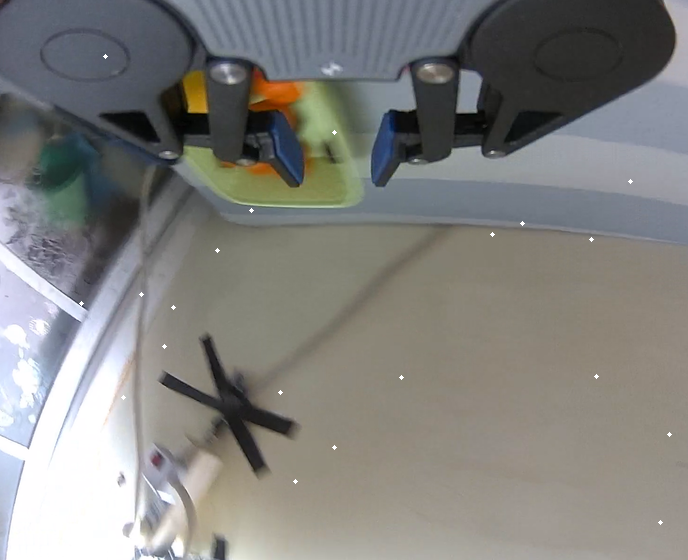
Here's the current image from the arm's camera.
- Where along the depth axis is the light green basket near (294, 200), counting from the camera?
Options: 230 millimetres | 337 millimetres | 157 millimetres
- 337 millimetres
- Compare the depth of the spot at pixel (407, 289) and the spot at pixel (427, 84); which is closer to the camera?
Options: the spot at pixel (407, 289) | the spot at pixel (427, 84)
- the spot at pixel (427, 84)
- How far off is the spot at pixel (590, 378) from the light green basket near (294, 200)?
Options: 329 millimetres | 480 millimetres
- 329 millimetres
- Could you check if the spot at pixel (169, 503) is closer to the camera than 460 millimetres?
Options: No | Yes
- Yes
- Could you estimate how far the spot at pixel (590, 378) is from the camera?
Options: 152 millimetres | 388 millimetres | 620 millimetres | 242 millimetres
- 242 millimetres
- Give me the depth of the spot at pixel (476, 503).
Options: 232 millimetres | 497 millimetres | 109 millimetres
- 232 millimetres
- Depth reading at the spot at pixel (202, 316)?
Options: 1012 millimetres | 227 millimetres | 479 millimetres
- 479 millimetres
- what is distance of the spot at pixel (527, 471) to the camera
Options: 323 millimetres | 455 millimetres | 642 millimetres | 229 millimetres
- 229 millimetres
